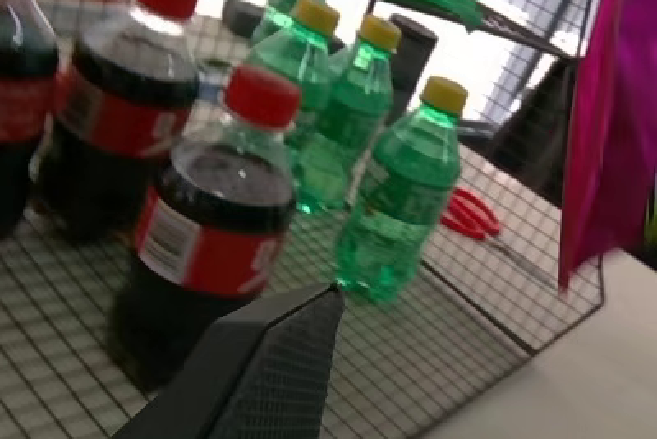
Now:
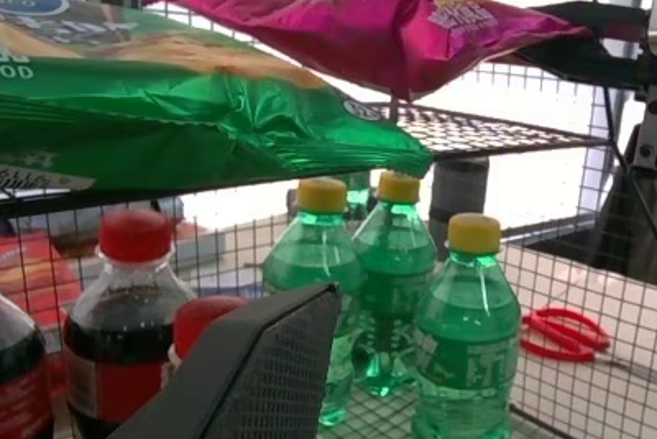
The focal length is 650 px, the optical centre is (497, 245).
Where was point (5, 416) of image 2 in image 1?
[20, 110]
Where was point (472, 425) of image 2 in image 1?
[393, 251]
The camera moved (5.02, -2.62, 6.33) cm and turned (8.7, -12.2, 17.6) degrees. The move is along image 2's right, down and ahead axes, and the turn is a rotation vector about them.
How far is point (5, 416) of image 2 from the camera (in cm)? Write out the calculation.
In image 1: (20, 110)
Lens distortion: too large to triangulate
Depth by eye ≈ 25.7 cm
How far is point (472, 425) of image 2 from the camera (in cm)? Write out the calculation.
In image 1: (393, 251)
Lens distortion: small
Without the rotation = (393, 251) rotated by (-8.7, 12.2, -17.6) degrees = (552, 359)
Shift in x = 552 - 472 = 80 px
Pixels from centre = 552 - 497 = 55 px
Depth = (focal length × move right - pixels from centre × move ahead) / shift = (650 × 5.02 - 55 × 6.33) / 80 = (3263 - 348.15) / 80 = 2914.85 / 80 = 36.4 cm
